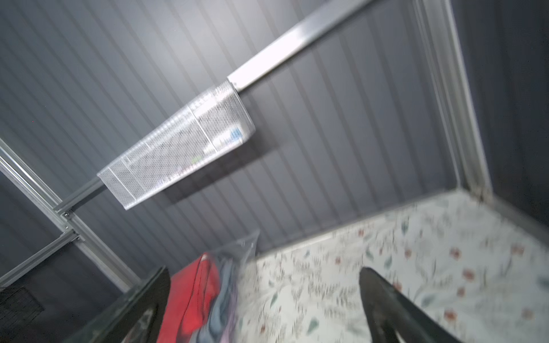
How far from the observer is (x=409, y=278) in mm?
364

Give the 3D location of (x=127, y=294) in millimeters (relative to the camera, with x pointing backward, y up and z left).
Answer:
(-71, -43, 52)

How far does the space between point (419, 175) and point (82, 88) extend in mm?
916

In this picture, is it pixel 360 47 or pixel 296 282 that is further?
pixel 296 282

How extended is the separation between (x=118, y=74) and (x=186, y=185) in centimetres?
32.7

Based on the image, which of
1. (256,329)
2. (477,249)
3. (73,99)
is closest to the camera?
(477,249)

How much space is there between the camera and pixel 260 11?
1.338 feet

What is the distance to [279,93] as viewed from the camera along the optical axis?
458 millimetres

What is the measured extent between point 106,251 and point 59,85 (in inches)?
23.01

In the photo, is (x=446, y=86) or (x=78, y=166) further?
(x=78, y=166)

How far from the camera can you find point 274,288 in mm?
502

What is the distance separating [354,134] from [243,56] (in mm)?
312

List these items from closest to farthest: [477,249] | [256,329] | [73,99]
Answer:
[477,249], [256,329], [73,99]

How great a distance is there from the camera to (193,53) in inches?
17.95

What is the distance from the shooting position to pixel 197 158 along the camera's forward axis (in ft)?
1.45

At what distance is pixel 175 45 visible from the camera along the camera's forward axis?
1.491 feet

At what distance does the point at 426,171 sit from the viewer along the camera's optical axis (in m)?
0.46

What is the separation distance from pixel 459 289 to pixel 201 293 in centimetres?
52.6

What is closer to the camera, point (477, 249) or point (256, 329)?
point (477, 249)

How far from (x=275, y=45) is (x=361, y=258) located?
1.601 ft

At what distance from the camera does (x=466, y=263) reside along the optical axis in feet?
1.10

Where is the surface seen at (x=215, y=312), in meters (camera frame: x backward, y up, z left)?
(-0.455, -0.317, 0.124)

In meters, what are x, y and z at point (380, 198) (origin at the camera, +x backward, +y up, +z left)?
(-0.509, -0.072, -0.298)
